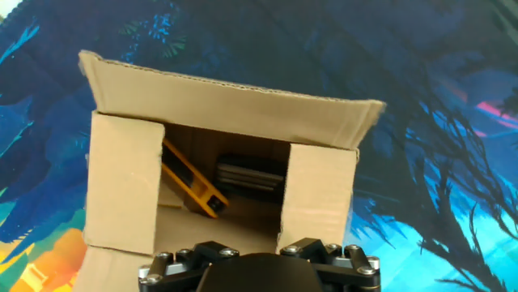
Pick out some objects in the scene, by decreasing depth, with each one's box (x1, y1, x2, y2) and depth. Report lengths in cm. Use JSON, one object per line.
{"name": "yellow spirit level", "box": [162, 139, 229, 218], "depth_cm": 40.8}
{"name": "cardboard box", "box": [74, 52, 384, 292], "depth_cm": 28.3}

